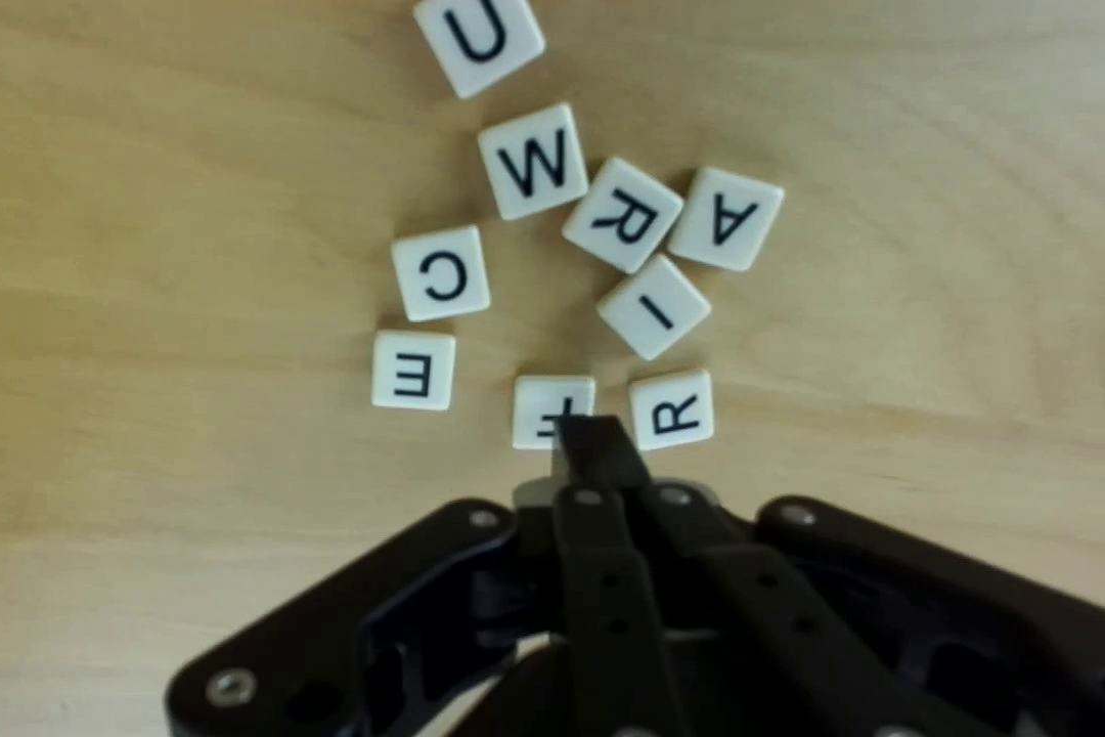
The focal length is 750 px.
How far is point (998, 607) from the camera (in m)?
0.10
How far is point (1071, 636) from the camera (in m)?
0.09
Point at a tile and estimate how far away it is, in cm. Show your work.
Pixel: (732, 208)
Opposite edges: (709, 263), (743, 176)
Size in the image = sqrt((743 - 709)^2 + (263 - 176)^2) = 93 px
True size ≈ 1.9 cm
Depth = focal length * true size / size in the image = 750 * 1.9 / 93 = 15.3 cm
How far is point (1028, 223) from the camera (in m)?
0.16
